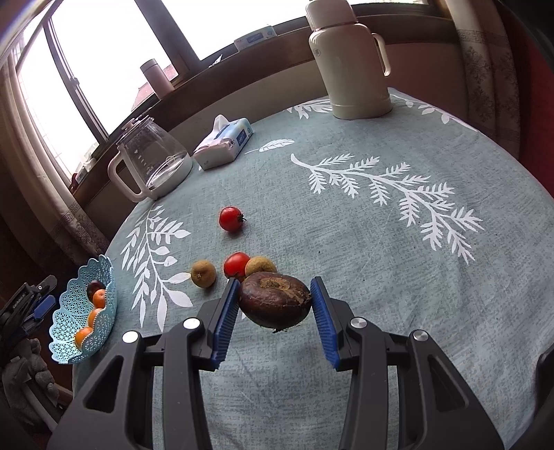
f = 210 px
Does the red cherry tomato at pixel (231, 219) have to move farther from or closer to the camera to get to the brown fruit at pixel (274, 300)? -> closer
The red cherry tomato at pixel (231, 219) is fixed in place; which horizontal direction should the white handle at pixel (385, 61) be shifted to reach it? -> left
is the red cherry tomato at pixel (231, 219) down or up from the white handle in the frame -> down
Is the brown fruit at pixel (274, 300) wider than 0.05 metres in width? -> no
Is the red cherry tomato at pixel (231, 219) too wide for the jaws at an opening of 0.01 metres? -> yes
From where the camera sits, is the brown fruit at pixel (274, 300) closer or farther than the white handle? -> closer
